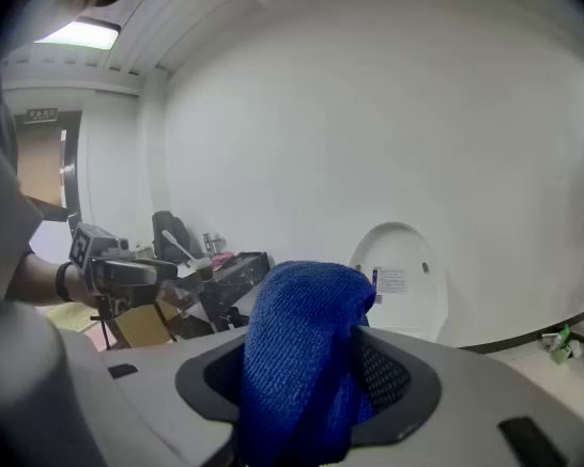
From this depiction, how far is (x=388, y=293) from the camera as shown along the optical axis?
59.8 cm

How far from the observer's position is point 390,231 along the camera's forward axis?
0.568m

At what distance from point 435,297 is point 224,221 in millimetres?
1274

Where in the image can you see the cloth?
[305,362]

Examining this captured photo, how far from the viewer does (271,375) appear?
2.40 inches

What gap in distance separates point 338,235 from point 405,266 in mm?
337

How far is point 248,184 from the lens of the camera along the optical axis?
945 mm

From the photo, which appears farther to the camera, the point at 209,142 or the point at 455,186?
the point at 209,142

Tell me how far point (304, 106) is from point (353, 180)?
473 mm

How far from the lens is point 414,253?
0.533m

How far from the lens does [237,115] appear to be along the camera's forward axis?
90.2 cm

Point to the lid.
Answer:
[399, 282]

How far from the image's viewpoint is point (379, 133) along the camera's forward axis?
0.601 metres

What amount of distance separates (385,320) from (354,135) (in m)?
0.875

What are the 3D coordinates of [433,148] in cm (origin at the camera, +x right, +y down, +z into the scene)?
(61.1, -38.8, 51.2)

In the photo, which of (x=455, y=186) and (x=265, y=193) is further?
(x=265, y=193)

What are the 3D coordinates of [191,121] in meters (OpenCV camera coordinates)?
(-0.847, -0.934, 1.103)

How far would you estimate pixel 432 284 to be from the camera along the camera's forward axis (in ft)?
1.671

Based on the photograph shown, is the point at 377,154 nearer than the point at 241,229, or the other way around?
the point at 377,154
